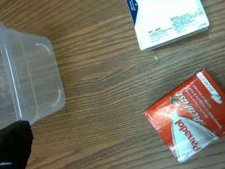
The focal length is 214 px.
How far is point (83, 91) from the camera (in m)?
0.308
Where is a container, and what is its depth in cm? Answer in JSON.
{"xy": [37, 79], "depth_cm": 25.2}
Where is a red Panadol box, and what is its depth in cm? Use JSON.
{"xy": [194, 114], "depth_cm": 23.3}
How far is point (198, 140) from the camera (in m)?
0.232
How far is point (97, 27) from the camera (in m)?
0.304
